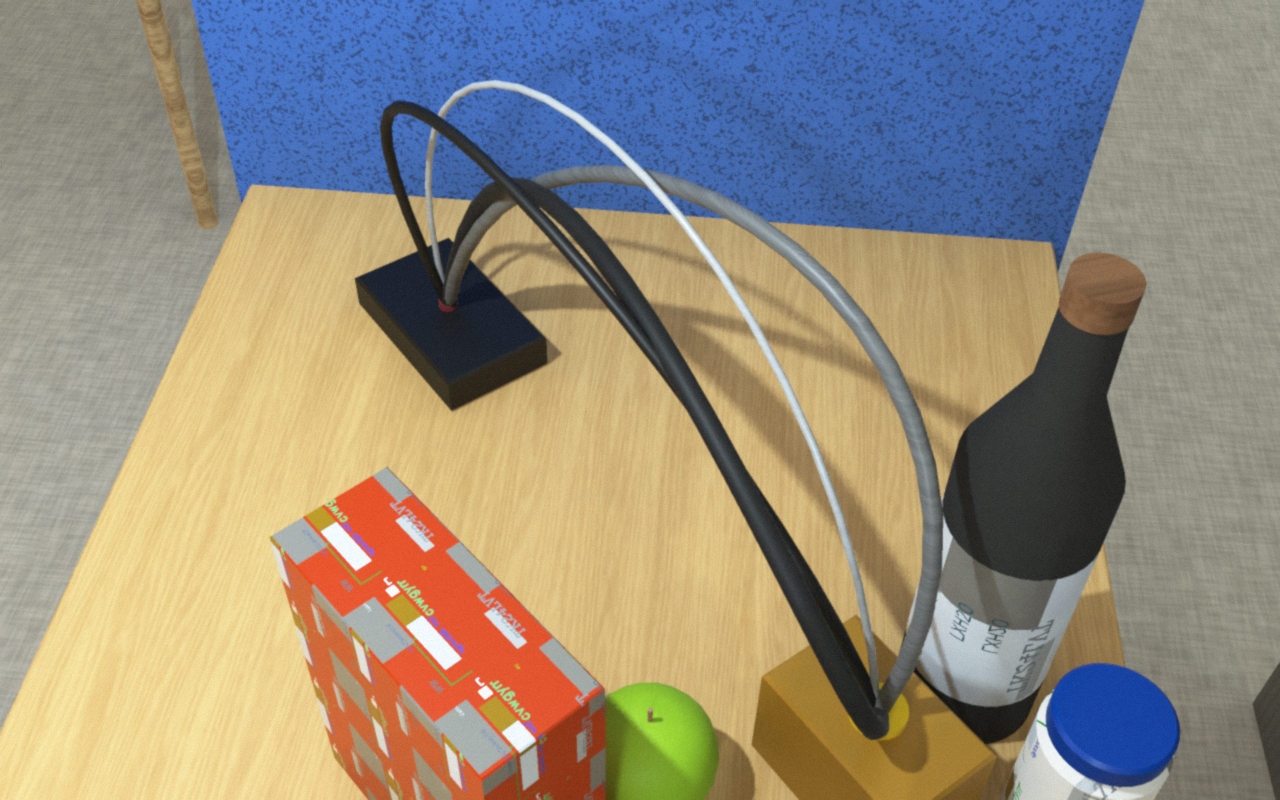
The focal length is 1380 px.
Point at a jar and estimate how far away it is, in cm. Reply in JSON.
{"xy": [1097, 739], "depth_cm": 61.3}
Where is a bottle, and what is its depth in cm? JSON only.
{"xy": [1031, 509], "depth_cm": 60.0}
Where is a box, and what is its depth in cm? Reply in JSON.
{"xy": [433, 660], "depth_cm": 54.5}
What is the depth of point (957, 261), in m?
1.006
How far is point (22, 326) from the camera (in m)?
1.837
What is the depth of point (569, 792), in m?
0.573
